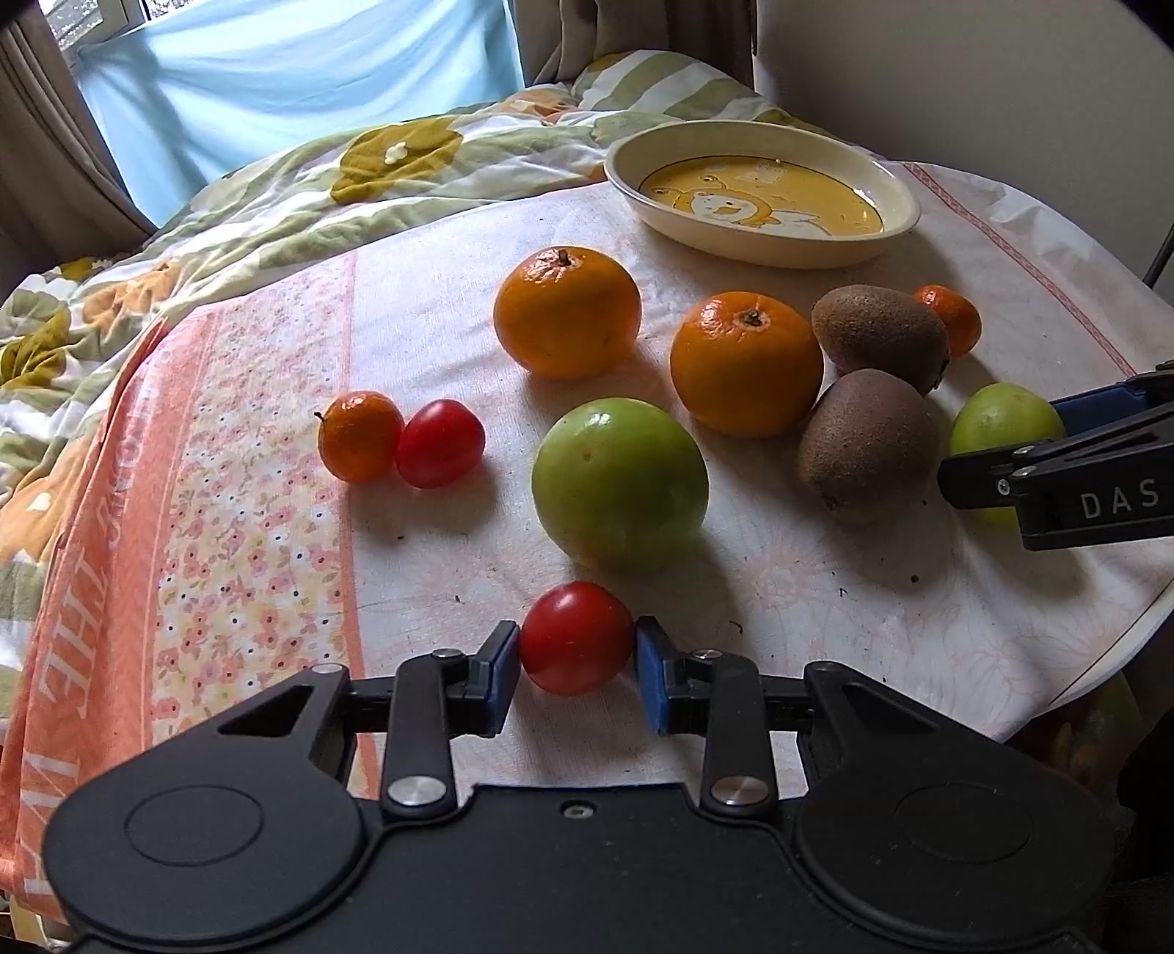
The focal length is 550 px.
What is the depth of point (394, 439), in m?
0.20
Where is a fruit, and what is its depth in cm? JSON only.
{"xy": [569, 306], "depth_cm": 19.6}
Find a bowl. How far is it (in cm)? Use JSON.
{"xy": [792, 243], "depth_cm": 22.7}
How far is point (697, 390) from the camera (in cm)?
18.8
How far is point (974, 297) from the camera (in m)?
0.25
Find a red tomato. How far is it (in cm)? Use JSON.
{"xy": [577, 641], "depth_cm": 13.7}
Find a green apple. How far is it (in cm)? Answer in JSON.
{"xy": [617, 481], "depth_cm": 14.9}
